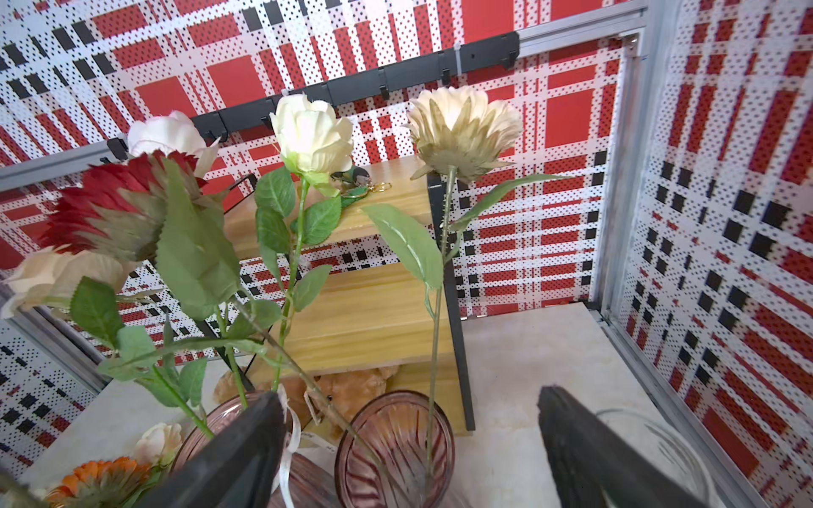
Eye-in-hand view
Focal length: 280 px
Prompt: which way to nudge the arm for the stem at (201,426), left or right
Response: left

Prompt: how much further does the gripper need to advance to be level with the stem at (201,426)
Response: 111 millimetres

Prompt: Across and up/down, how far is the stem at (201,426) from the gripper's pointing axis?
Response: 204 millimetres left; 179 millimetres down

